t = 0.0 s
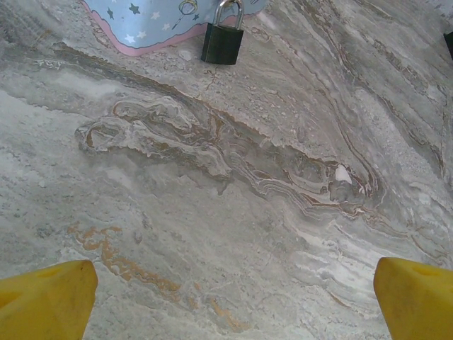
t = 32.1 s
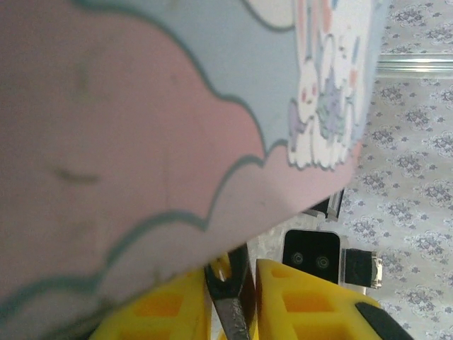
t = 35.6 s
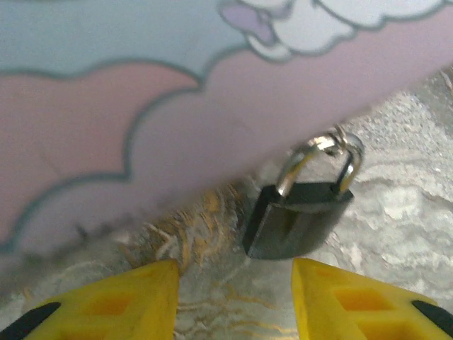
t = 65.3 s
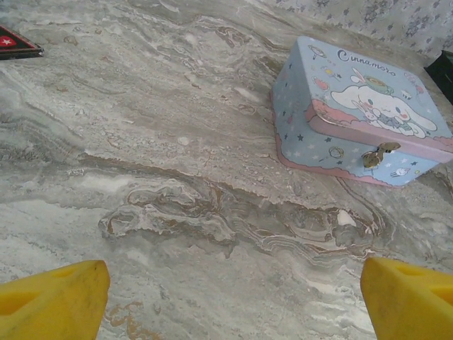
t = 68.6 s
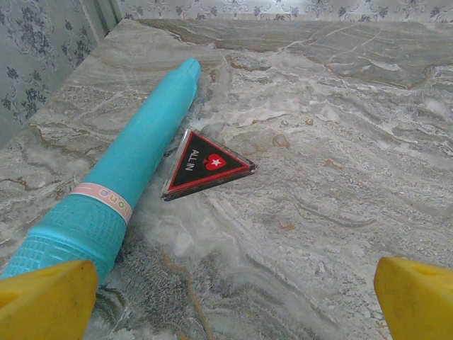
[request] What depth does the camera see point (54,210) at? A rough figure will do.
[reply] roughly 14 centimeters
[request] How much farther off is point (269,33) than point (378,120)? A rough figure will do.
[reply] roughly 11 centimeters
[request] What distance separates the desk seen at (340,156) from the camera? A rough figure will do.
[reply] roughly 21 centimeters
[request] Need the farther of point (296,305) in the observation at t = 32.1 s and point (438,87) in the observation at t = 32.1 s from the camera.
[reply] point (438,87) in the observation at t = 32.1 s
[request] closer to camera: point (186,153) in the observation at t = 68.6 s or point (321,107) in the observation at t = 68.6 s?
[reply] point (186,153) in the observation at t = 68.6 s
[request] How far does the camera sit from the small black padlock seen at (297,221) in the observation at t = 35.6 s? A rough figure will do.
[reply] roughly 9 centimeters
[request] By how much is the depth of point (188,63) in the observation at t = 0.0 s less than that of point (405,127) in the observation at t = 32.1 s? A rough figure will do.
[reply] 44 centimeters
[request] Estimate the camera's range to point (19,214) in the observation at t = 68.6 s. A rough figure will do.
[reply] roughly 19 centimeters
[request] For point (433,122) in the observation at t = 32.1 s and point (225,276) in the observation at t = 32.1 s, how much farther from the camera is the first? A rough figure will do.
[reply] roughly 57 centimeters
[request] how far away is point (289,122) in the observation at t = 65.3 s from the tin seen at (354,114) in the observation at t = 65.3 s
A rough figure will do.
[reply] roughly 6 centimeters
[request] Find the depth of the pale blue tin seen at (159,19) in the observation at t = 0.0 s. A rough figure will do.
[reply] roughly 18 centimeters
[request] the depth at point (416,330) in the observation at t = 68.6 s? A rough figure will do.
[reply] roughly 7 centimeters
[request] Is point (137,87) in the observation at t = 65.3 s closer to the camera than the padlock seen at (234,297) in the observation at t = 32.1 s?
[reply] no
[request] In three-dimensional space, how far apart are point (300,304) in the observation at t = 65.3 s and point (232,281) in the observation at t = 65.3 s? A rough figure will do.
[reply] roughly 6 centimeters
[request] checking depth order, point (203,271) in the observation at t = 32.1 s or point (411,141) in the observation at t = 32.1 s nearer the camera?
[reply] point (203,271) in the observation at t = 32.1 s
